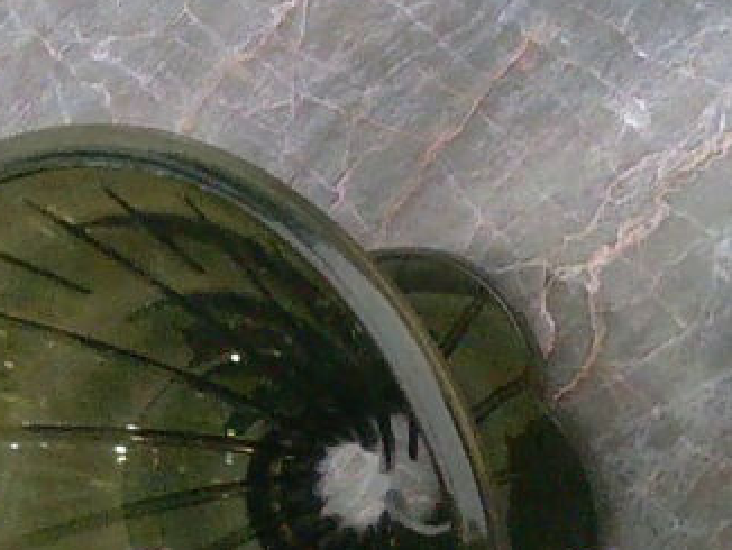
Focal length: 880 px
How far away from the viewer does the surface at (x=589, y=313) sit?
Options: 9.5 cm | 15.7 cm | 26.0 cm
15.7 cm
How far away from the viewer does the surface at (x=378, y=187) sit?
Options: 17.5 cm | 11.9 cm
17.5 cm
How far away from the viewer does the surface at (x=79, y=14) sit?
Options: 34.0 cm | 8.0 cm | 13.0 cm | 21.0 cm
21.0 cm
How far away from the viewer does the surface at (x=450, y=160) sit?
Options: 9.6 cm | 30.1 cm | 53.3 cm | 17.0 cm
17.0 cm
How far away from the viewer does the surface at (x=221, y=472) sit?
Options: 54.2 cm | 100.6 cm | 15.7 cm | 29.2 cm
15.7 cm
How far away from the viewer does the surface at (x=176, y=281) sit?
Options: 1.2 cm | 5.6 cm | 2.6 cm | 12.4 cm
12.4 cm
